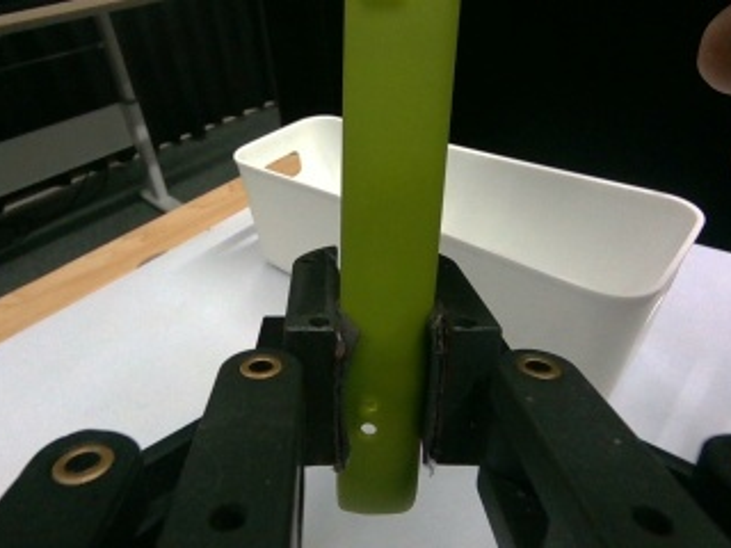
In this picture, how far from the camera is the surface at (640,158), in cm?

approx. 77.6 centimeters

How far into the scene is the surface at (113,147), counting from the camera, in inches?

approx. 65.9 inches

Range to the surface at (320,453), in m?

approx. 0.085 meters

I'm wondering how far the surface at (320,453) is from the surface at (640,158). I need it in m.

approx. 0.832 meters

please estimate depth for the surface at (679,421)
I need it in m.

approx. 0.275 meters

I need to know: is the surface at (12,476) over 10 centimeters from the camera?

yes

